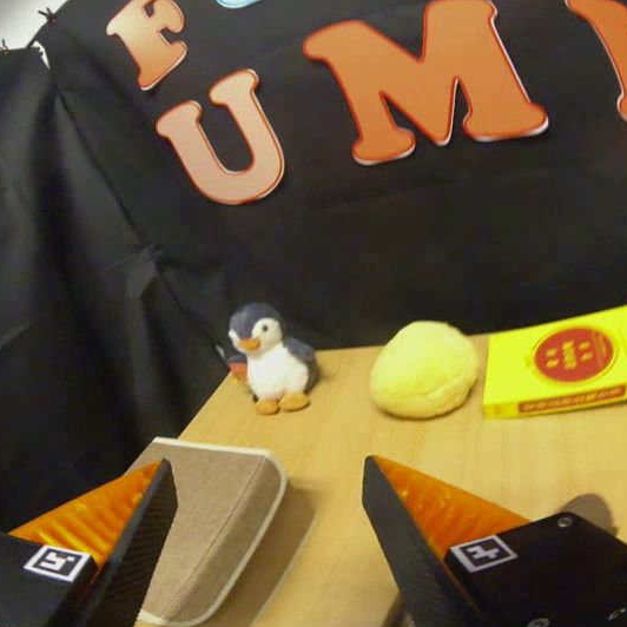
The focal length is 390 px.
the plush penguin at pixel [271, 356], width
In m, please. Use a full sentence.
Answer:
Edge to edge, the plush penguin at pixel [271, 356] spans 0.126 meters.
Which is nearer to the camera, would you say: the plush penguin at pixel [271, 356] or the beige fabric storage box at pixel [216, 521]? Use a full sentence.
Answer:
Looking at the plush penguin at pixel [271, 356] and the beige fabric storage box at pixel [216, 521], the camera sits closer to the beige fabric storage box.
Let me know the depth of the flat yellow box at pixel [568, 363]. In m, please. Use a full sentence.
Answer:
From where the picture was taken, the flat yellow box at pixel [568, 363] is about 0.455 meters away.
The yellow plush ball at pixel [424, 369] or the wooden table at pixel [562, 467], which one's closer? Use a full sentence.
Answer:
Between the wooden table at pixel [562, 467] and the yellow plush ball at pixel [424, 369], the one that comes first in depth is the wooden table.
